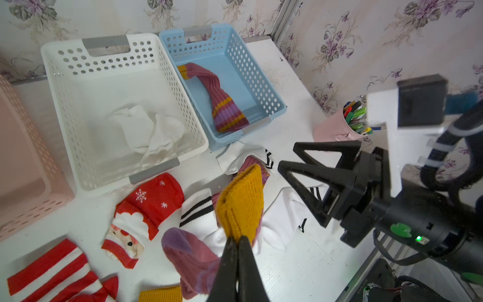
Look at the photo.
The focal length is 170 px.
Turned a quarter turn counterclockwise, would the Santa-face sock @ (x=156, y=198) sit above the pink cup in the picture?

No.

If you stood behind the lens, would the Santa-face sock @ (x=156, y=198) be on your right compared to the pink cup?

No.

